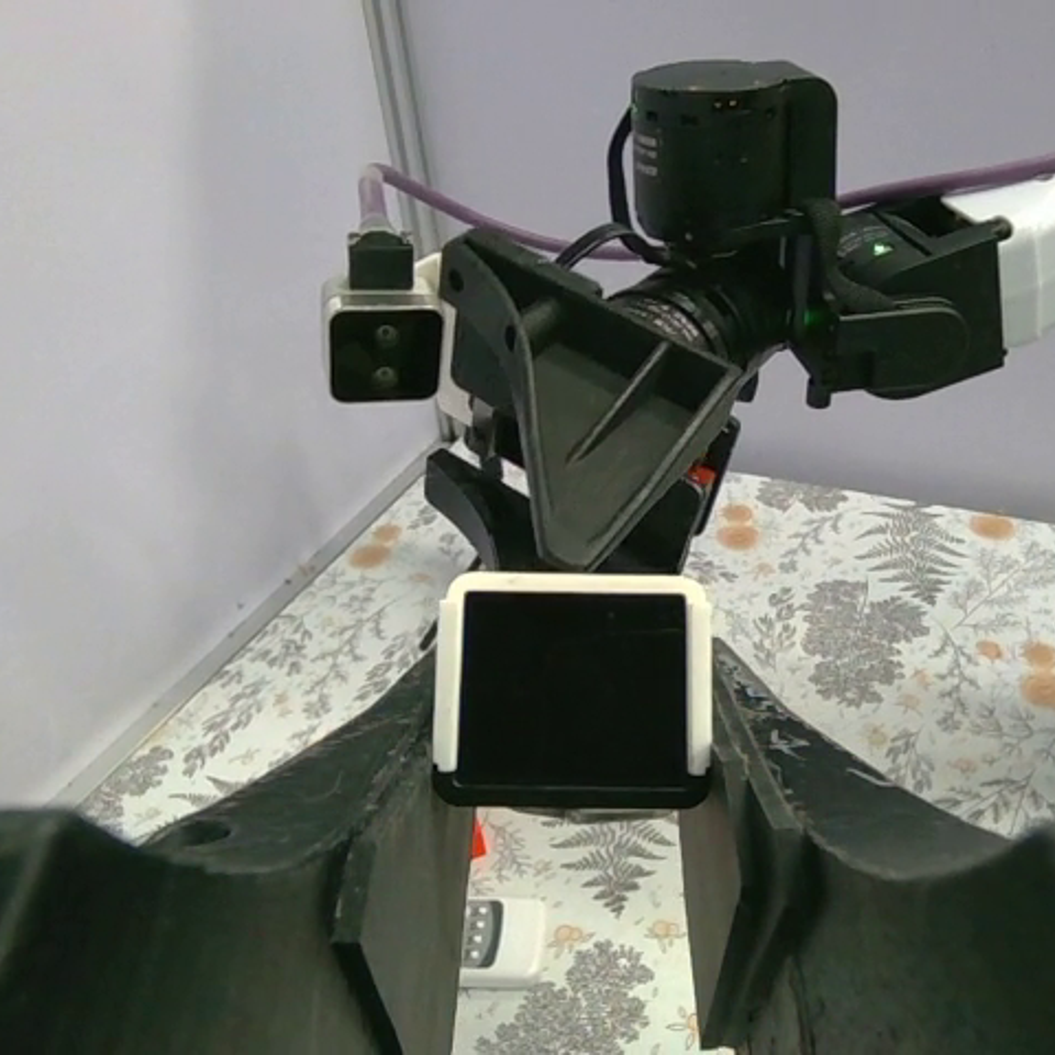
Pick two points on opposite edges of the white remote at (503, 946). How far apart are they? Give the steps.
Physical size ~ 5.0 cm
Edge pixels: (503, 900), (503, 987)
Size in the image = 987 - 900 = 87 px
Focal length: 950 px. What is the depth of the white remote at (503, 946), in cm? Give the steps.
Depth = focal length * physical size / size in the image = 950 * 5.0 / 87 = 54.6 cm
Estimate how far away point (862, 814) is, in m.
0.078
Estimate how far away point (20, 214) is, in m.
0.609
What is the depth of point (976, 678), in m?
0.736
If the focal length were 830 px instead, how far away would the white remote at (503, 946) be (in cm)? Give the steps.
Depth = focal length * physical size / size in the image = 830 * 5.0 / 87 = 47.7 cm
